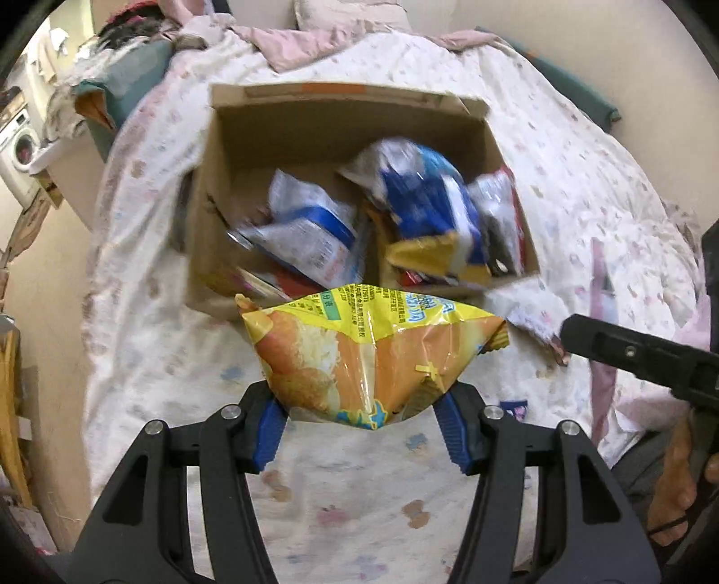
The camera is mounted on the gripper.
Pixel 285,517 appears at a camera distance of 158 mm.
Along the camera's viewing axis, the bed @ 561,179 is 411 mm out.
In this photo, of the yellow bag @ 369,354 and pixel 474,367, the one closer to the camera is the yellow bag @ 369,354.
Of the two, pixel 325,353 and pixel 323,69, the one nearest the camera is pixel 325,353.
